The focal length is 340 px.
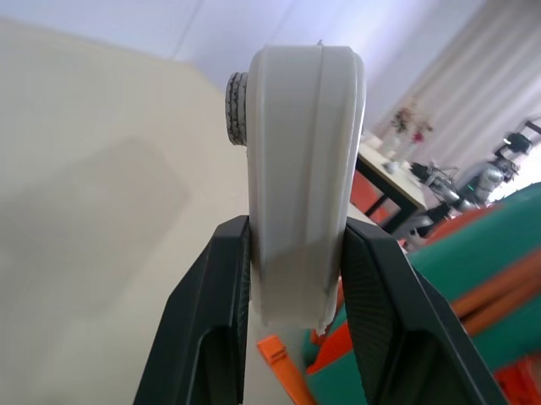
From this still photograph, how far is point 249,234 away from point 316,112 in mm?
36

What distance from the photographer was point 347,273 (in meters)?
0.09

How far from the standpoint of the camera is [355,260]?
8.1 cm

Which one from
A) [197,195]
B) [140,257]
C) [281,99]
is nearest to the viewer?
[281,99]

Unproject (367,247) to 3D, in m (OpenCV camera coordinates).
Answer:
(0.022, 0.010, 0.076)

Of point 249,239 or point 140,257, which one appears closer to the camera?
point 249,239

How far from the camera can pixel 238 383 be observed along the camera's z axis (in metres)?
0.07

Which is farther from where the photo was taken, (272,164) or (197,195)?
(197,195)

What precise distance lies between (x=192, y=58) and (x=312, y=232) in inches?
22.75

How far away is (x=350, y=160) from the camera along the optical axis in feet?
0.27

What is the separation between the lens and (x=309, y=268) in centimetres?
9.1

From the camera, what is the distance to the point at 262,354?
0.21 metres

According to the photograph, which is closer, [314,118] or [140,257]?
[314,118]

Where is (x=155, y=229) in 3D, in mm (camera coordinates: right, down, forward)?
(-81, 18, 235)

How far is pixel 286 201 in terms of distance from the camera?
3.35 inches

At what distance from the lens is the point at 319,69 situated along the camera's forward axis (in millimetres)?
81

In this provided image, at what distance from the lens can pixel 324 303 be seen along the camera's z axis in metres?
0.10

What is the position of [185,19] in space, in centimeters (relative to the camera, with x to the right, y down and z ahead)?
(-13.8, -30.0, 53.7)

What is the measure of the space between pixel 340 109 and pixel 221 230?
42 millimetres

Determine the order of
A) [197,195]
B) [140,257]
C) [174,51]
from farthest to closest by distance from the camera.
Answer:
1. [174,51]
2. [197,195]
3. [140,257]

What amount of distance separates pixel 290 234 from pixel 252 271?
0.67 inches

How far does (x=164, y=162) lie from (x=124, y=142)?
3.6cm
